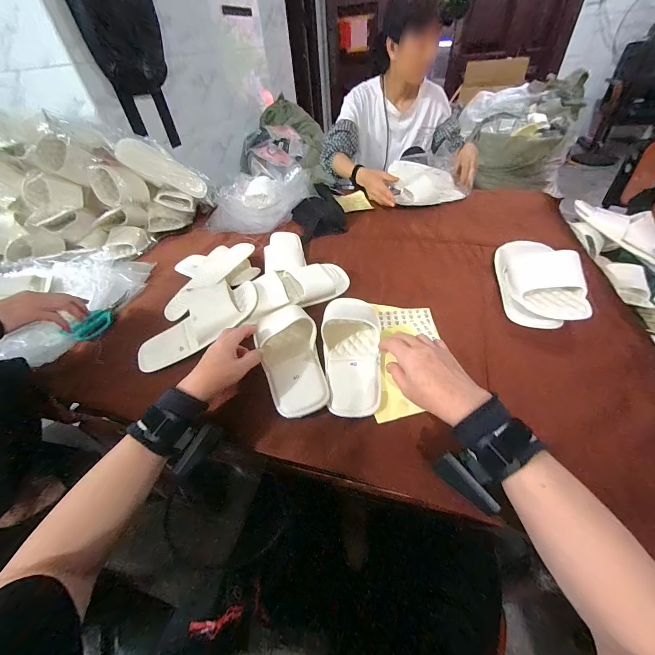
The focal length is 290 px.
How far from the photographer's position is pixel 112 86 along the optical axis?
1.566 metres

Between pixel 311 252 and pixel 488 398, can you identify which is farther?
pixel 311 252

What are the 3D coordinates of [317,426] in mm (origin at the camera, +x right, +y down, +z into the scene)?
(-14, 141, 414)

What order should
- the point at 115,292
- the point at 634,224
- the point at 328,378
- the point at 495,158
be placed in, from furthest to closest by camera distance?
the point at 495,158 → the point at 634,224 → the point at 115,292 → the point at 328,378

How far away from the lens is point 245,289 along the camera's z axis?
1.811ft

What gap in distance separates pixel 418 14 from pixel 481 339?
1061 millimetres

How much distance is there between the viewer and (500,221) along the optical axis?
83.0 centimetres

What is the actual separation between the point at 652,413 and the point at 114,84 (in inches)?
95.32

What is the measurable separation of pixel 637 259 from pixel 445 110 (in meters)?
0.834

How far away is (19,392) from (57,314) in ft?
0.491

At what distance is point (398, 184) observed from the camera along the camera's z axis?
2.966ft

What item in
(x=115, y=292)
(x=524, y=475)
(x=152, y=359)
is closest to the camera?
(x=524, y=475)

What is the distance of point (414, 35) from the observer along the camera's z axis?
941 millimetres

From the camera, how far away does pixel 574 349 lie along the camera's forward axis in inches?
18.50

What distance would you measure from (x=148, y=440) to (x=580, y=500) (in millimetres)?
435

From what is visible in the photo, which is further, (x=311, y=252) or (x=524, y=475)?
(x=311, y=252)

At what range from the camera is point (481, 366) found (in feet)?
1.542

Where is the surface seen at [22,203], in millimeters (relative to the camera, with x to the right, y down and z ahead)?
(-780, -317, 744)

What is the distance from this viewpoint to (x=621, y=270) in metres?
0.711

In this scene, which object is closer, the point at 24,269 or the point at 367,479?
the point at 367,479

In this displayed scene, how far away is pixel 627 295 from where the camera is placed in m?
0.684

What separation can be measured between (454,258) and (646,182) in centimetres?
138.0

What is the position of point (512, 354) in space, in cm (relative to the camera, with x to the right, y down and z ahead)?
(30.8, 4.5, 48.5)
